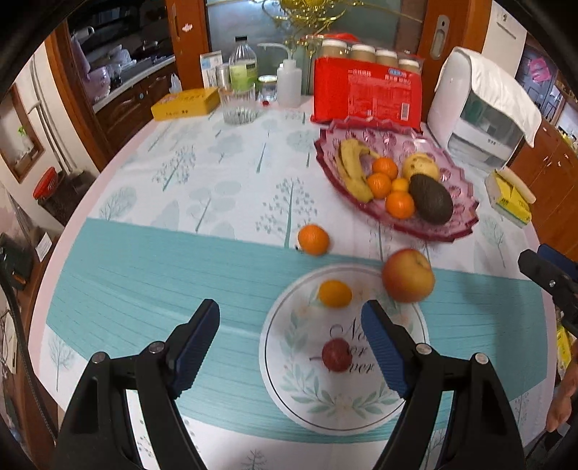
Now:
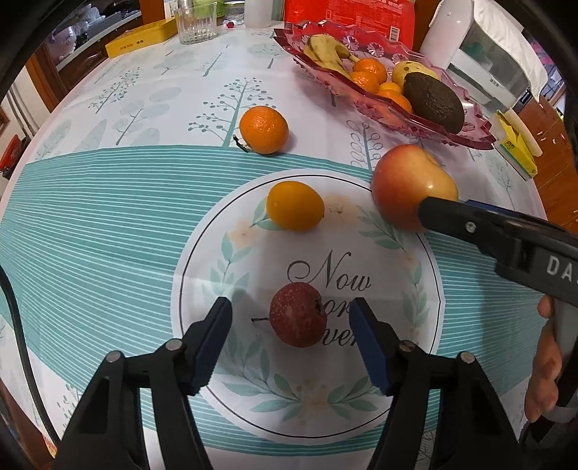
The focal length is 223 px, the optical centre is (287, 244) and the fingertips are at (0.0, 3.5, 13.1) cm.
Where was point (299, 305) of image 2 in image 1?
[338, 350]
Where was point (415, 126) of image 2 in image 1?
[413, 229]
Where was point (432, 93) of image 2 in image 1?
[428, 195]
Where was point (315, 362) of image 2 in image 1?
[344, 382]
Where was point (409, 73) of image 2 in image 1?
[413, 173]
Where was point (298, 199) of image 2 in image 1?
[336, 289]
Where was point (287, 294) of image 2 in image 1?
[331, 344]
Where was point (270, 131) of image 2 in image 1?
[319, 245]
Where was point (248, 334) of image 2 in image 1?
[307, 367]
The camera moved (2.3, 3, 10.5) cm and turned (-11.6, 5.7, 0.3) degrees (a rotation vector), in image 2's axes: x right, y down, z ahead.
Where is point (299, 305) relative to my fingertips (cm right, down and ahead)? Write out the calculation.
Match in image 1: (338, 350)
Lens distortion: too large to triangulate
Depth ≈ 10.8 cm
Right of the camera = (x − centre x) × depth ÷ focal length = (299 − 287) × 10.8 ÷ 223 = 0.6 cm
Down from the camera = (y − centre y) × depth ÷ focal length = (305 − 244) × 10.8 ÷ 223 = 3.0 cm
From the fingertips = (right, down, depth) − fingertips = (0.6, 3.0, 10.8) − (0.0, 3.5, 13.1) = (0.6, -0.5, -2.3) cm
Would the fingertips close on that exact spot? maybe
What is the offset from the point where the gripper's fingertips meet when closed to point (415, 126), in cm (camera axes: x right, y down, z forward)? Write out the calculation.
Match in image 1: (413, 229)
Lens distortion: too large to triangulate
Depth ≈ 12.7 cm
Right of the camera ≈ 9.5 cm
Down from the camera ≈ -8.8 cm
From the fingertips = (right, down, depth) − fingertips = (9.5, -8.8, 12.7) − (0.0, 3.5, 13.1) = (9.5, -12.3, -0.4) cm
Would the fingertips close on that exact spot? no
